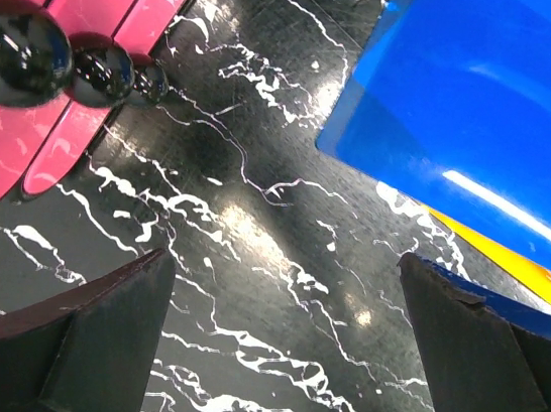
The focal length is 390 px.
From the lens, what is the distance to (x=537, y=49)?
0.25 meters

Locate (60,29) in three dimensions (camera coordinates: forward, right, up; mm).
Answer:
(113, -61, 50)

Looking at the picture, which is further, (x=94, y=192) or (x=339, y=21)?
(x=94, y=192)

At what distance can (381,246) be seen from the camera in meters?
0.29

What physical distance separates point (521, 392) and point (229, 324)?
9.80 inches

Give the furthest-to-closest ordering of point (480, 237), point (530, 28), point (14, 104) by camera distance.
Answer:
point (480, 237), point (530, 28), point (14, 104)

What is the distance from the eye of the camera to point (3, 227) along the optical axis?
0.28 m

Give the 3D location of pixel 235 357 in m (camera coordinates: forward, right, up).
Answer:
(0.305, -0.031, -0.117)

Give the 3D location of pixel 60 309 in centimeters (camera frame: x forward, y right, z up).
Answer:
(8.8, -4.7, -2.3)

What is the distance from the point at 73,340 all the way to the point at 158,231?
7.95 inches

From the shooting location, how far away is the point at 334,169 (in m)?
0.27

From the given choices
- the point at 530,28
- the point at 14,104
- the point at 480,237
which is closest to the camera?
the point at 14,104

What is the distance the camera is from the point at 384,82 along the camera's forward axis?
25.5 cm

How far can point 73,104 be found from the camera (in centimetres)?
19.8

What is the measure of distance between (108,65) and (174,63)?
101 millimetres

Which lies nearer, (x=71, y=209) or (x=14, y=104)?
(x=14, y=104)

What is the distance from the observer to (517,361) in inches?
2.81

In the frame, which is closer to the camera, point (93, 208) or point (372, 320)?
point (93, 208)

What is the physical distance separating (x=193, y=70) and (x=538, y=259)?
270 mm

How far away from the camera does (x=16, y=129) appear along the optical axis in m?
0.17

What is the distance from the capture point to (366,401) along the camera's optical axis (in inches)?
12.51

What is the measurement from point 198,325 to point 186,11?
0.22 m

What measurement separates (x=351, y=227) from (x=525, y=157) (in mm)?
128
